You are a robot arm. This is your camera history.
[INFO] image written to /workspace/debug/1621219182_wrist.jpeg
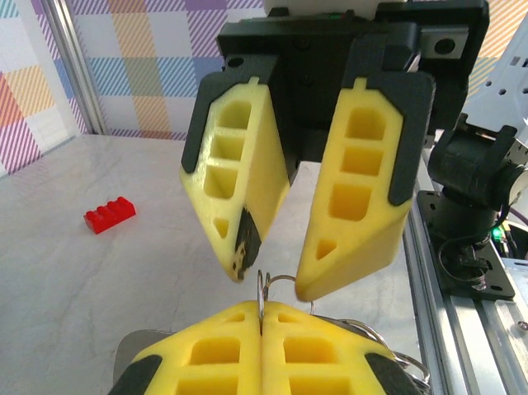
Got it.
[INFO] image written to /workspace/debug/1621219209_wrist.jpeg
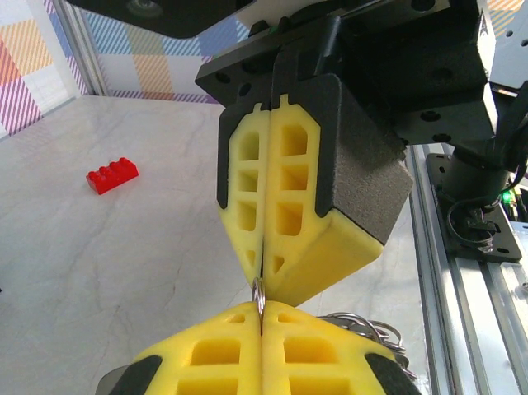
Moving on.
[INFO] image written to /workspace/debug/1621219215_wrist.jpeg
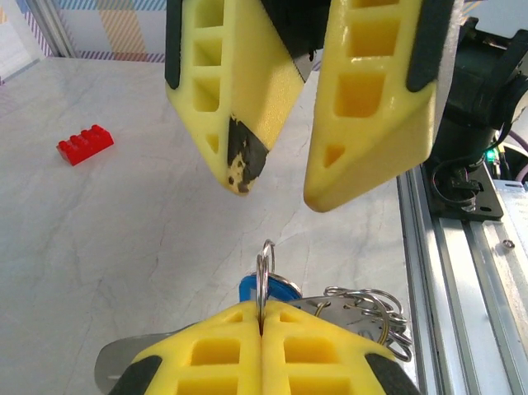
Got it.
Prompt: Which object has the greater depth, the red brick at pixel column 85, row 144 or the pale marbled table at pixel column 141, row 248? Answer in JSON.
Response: {"estimate": "red brick"}

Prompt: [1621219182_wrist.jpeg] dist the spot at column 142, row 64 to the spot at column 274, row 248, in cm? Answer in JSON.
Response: {"estimate_cm": 56.6}

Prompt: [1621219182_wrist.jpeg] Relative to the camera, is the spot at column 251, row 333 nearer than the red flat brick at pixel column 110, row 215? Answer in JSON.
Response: {"estimate": true}

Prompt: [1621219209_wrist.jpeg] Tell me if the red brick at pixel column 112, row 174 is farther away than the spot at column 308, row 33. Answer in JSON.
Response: {"estimate": true}

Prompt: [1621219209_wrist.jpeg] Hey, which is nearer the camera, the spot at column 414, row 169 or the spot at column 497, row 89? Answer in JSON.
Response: {"estimate": "spot at column 497, row 89"}

